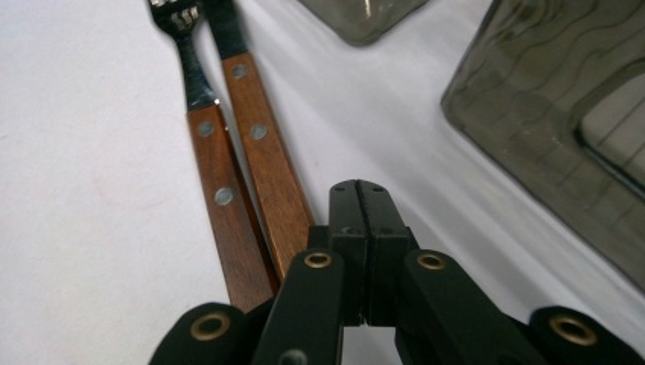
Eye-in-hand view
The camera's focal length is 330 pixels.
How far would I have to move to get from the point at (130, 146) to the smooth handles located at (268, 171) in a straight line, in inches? 2.4 in
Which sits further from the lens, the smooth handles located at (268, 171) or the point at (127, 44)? the point at (127, 44)
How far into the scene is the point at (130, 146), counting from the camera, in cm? 12.6 cm
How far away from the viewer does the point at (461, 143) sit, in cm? 12.1 cm
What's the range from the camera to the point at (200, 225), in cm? 11.4 cm
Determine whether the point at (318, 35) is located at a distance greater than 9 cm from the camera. yes
